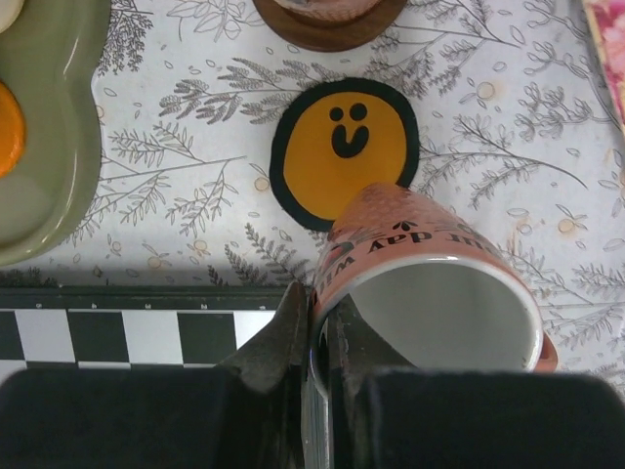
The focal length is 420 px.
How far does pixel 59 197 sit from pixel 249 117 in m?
0.124

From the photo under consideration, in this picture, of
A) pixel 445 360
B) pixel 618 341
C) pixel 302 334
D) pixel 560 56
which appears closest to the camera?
pixel 302 334

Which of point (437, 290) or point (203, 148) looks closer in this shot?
point (437, 290)

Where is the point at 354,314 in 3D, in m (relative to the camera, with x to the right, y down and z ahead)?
(0.011, 0.021, 0.109)

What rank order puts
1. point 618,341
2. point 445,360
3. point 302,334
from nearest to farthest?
point 302,334, point 445,360, point 618,341

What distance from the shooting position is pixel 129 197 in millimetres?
263

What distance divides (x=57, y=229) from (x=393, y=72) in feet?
0.716

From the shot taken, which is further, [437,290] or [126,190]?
[126,190]

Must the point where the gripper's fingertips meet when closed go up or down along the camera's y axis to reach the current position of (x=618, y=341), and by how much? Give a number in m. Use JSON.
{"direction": "down", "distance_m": 0.045}

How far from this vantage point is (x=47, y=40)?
23.8 cm

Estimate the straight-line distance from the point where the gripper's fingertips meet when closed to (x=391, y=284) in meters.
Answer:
0.030

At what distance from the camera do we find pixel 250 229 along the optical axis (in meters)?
0.259

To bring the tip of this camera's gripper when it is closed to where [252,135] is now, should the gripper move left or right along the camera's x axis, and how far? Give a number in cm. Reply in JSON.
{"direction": "left", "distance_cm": 3.7}

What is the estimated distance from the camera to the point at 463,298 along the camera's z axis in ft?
0.474

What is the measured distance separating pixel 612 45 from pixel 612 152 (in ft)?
0.179

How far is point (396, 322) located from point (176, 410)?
13.3 cm

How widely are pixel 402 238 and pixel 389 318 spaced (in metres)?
0.050

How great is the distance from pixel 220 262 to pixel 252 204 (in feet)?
0.141

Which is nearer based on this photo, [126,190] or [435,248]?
[435,248]

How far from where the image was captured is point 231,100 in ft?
0.795

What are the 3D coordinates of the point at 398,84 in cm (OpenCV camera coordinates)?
(4.7, -8.2, 23.0)

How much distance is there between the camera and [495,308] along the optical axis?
132 mm

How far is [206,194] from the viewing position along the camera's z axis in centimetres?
25.7

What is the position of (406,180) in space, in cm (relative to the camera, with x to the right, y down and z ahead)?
(5.4, -3.1, 23.9)

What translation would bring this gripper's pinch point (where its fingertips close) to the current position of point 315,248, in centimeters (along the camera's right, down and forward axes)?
(0.0, -1.1, 10.8)

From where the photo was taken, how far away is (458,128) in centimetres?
23.1

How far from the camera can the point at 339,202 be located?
9.70 inches
